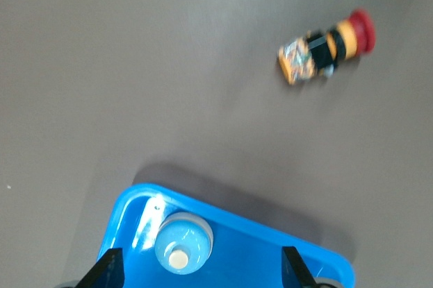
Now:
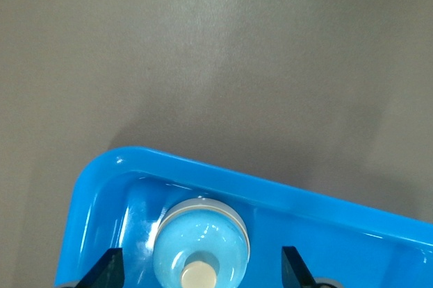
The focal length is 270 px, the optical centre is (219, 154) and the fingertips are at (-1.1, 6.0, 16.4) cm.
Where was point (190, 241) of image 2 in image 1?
[176, 238]
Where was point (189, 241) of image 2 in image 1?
[176, 238]
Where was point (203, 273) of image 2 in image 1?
[181, 256]
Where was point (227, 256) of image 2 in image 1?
[196, 249]
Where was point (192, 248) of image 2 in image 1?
[177, 242]
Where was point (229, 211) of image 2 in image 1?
[203, 223]
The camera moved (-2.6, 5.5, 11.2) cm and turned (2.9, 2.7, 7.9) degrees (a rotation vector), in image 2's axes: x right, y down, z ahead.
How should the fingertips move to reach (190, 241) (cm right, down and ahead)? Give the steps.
Match in image 1: (176, 238)
Lens distortion: small
Corrected for the turn = (176, 238) rotated by (-2.9, -2.7, -7.9) degrees = (175, 260)
Shift in y = 260 - 241 = 19 px
Pixels from centre = 260 - 154 = 106 px
Depth = (focal length * move down - pixels from centre * move ahead) / shift = (270 * 5.5 - 106 * 11.2) / 19 = (1485 - 1187.2) / 19 = 297.8 / 19 = 15.7 cm
Right of the camera = (x - centre x) * depth / focal length = (190 - 219) * 15.7 / 270 = -1.7 cm
Down from the camera = (y - centre y) * depth / focal length = (241 - 154) * 15.7 / 270 = 5.1 cm
From the fingertips = (right, down, depth) - fingertips = (-1.7, 5.1, 15.7) - (-1.1, 6.0, 16.4) = (-0.6, -0.9, -0.7) cm
Between the fingers? maybe
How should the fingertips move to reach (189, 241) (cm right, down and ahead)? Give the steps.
Match in image 1: (176, 238)
Lens distortion: small
Corrected for the turn = (176, 238) rotated by (-2.9, -2.7, -7.9) degrees = (175, 260)
Shift in y = 260 - 241 = 19 px
Pixels from centre = 260 - 154 = 106 px
Depth = (focal length * move down - pixels from centre * move ahead) / shift = (270 * 5.5 - 106 * 11.2) / 19 = (1485 - 1187.2) / 19 = 297.8 / 19 = 15.7 cm
Right of the camera = (x - centre x) * depth / focal length = (189 - 219) * 15.7 / 270 = -1.7 cm
Down from the camera = (y - centre y) * depth / focal length = (241 - 154) * 15.7 / 270 = 5.1 cm
From the fingertips = (right, down, depth) - fingertips = (-1.7, 5.1, 15.7) - (-1.1, 6.0, 16.4) = (-0.6, -0.9, -0.7) cm
Between the fingers? maybe
